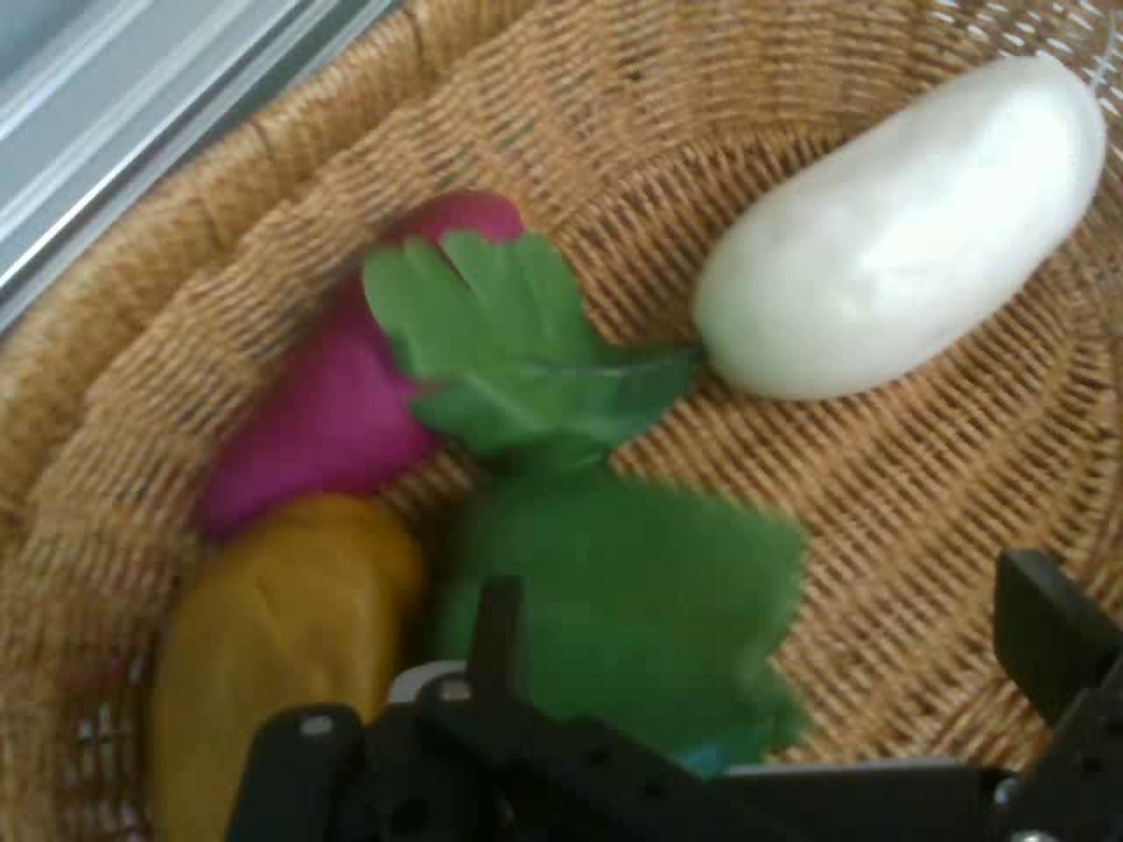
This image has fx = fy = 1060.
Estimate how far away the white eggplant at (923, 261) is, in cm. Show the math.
True size: about 5.7 cm
Opposite edges: (849, 142), (968, 332)
Apparent size = sqrt((968 - 849)^2 + (332 - 142)^2) = 224 px
Depth = focal length * true size / apparent size = 1060 * 5.7 / 224 = 27.0 cm
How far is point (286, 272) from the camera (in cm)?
26.2
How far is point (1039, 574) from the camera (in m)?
0.16
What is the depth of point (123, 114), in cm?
32.7
